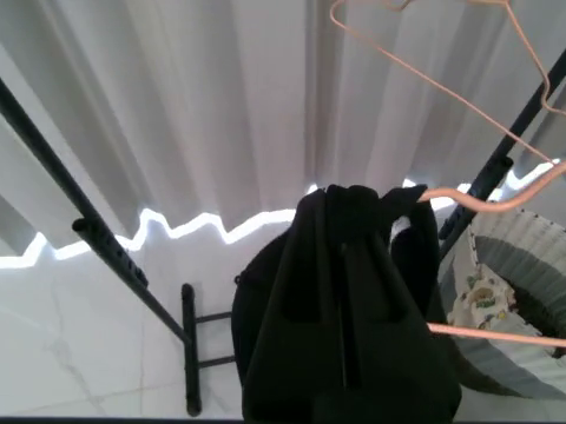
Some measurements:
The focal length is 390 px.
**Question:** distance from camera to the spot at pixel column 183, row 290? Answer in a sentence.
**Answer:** From the lens, the spot at pixel column 183, row 290 is about 125.4cm away.

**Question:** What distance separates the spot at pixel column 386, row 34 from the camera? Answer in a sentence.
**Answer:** The range from the camera to the spot at pixel column 386, row 34 is 90.7cm.

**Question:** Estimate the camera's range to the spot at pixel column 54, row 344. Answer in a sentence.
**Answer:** The camera is separated from the spot at pixel column 54, row 344 by 119.1cm.

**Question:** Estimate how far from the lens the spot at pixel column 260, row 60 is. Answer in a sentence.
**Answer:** Looking through the camera, the spot at pixel column 260, row 60 is about 91.9cm away.

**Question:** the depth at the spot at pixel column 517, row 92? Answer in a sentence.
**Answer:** Measured from the camera, the spot at pixel column 517, row 92 is 109.7cm away.

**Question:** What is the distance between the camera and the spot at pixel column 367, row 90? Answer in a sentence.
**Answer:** The z-distance from the camera to the spot at pixel column 367, row 90 is 102.3cm.

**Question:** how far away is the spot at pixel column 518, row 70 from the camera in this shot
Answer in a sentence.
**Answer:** The camera is separated from the spot at pixel column 518, row 70 by 103.6cm.

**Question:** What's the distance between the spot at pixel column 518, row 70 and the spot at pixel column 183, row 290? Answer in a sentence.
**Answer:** The vector from the spot at pixel column 518, row 70 to the spot at pixel column 183, row 290 has a length of 119.3cm.

